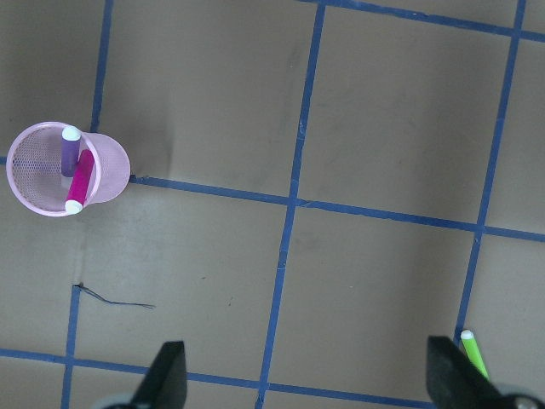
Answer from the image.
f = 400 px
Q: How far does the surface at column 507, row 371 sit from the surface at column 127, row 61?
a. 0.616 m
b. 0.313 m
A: a
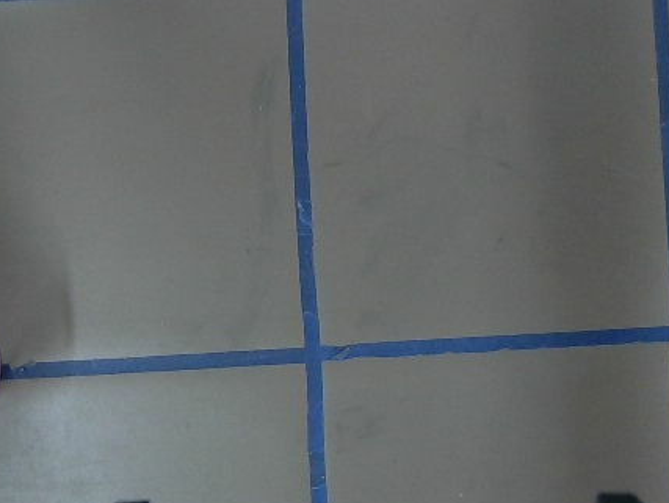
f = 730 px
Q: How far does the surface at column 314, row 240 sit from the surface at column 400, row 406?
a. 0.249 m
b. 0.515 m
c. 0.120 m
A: c
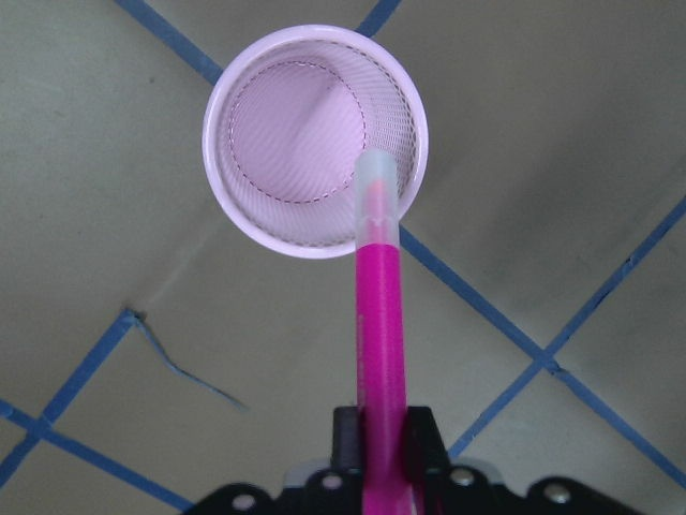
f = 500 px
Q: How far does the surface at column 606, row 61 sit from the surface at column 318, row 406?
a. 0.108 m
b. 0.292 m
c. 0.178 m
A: b
